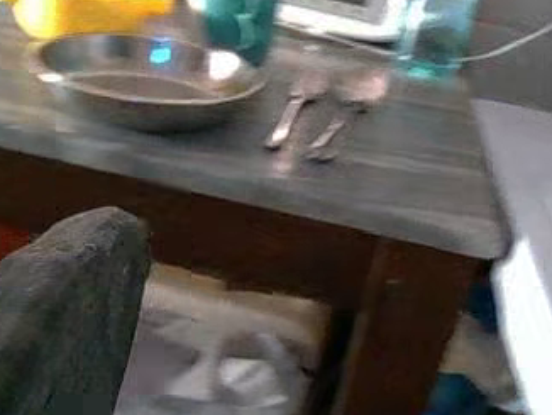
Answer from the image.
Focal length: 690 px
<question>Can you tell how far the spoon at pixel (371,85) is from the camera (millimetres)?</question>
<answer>~583 millimetres</answer>
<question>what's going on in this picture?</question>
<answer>a slightly blurry view of a table with a shiny metal bowl, a couple of spoons and some colourful items on it, with a dark gripper finger poking in at the lower left.</answer>
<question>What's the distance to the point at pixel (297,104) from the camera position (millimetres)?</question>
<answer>~530 millimetres</answer>
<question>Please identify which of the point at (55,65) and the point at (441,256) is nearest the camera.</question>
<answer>the point at (441,256)</answer>
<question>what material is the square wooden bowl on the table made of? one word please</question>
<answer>metal</answer>
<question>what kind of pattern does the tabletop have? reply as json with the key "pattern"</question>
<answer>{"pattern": "streaky grey grain"}</answer>
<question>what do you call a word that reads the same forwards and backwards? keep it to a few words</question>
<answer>a palindrome</answer>
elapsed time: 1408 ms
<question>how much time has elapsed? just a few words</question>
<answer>1408 ms</answer>
